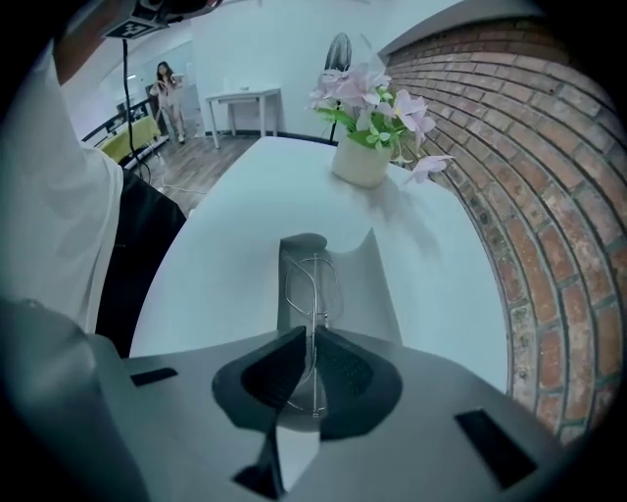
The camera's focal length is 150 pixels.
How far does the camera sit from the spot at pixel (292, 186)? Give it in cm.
roughly 21.8 centimeters
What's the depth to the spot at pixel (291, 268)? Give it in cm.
roughly 15.6 centimeters
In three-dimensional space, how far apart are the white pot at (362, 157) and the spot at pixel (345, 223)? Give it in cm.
roughly 12.6 centimeters
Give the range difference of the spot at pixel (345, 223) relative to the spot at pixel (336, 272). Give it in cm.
roughly 3.8 centimeters
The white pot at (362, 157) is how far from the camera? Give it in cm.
roughly 21.5 centimeters
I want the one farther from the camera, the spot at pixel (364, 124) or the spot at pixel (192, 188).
the spot at pixel (192, 188)
